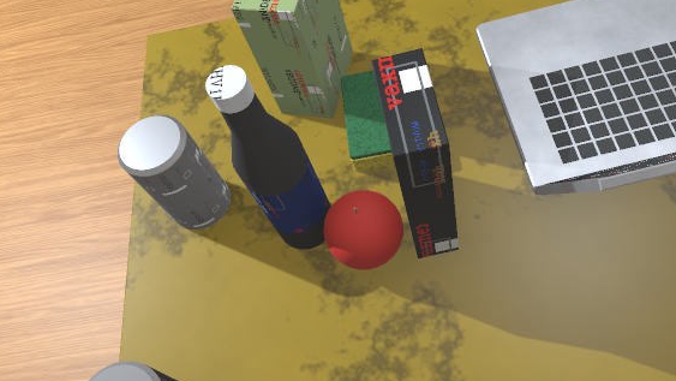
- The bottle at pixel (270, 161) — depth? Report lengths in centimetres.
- 50.6cm
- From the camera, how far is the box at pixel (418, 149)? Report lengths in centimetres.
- 44.2cm
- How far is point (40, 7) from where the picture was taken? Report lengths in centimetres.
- 189.7cm
